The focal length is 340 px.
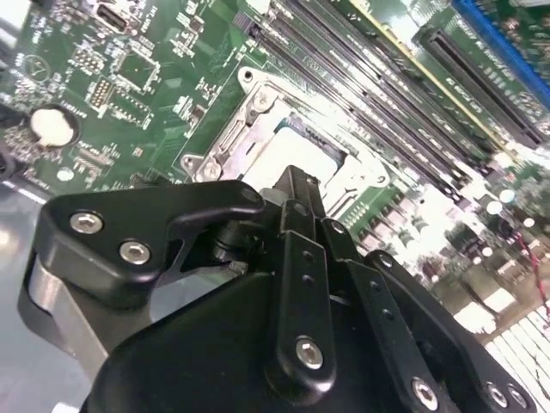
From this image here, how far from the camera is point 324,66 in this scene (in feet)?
0.557

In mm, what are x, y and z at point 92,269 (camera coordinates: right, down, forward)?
(-35, 13, 66)

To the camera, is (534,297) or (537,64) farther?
(534,297)

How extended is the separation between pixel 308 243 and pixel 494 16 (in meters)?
0.139

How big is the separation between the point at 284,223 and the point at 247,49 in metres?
0.102

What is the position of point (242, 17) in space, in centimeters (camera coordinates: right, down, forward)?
(-1.3, -8.0, 14.4)

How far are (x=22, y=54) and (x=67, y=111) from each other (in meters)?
0.031

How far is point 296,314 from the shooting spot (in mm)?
71

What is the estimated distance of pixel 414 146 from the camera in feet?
0.627

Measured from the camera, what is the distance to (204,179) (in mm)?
192

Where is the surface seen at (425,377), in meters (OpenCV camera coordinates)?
(0.031, 0.035, 0.069)

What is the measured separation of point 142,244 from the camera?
73mm

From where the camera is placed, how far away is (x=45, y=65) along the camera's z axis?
0.167 meters

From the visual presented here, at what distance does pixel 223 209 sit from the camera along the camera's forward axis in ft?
0.329

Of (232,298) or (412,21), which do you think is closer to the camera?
(232,298)

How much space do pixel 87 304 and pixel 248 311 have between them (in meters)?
0.033

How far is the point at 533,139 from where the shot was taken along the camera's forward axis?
0.606ft

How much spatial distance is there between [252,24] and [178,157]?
8.1 centimetres

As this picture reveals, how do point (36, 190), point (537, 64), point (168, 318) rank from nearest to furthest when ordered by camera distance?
point (168, 318)
point (537, 64)
point (36, 190)

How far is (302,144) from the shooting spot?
0.182 meters

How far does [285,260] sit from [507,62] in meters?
0.168

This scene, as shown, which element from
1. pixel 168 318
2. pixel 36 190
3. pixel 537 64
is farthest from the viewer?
pixel 36 190

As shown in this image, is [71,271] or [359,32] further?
[359,32]
